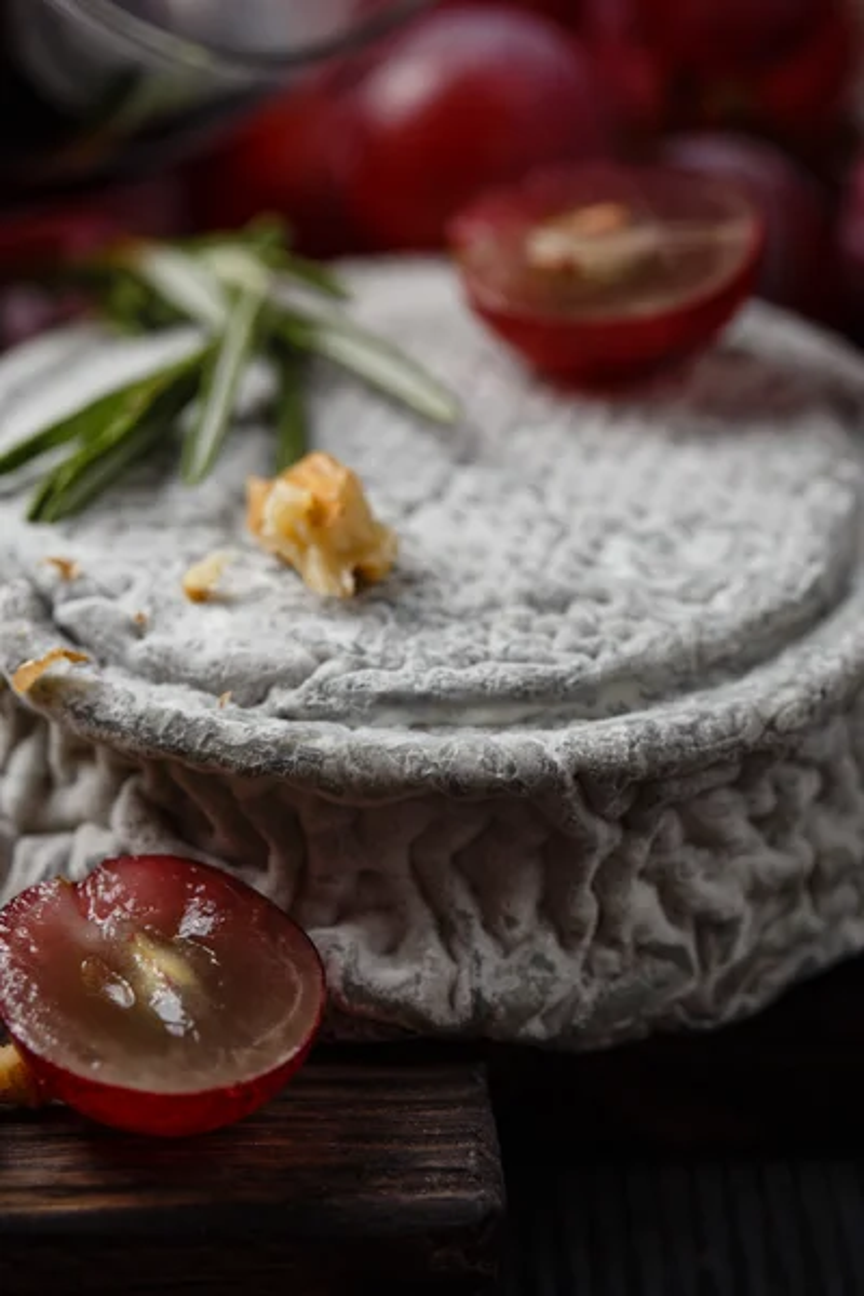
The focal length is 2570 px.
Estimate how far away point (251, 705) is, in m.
0.16
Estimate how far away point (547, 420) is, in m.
0.20
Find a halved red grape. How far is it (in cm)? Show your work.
Location: (608, 266)
Endpoints: (463, 277), (757, 258)
Size in the image = √((757 - 463)² + (277 - 258)²) = 295 px
True size ≈ 2.3 cm
Depth = focal length · true size / size in the image = 2570 · 2.3 / 295 = 20.0 cm
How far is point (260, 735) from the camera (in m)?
0.16
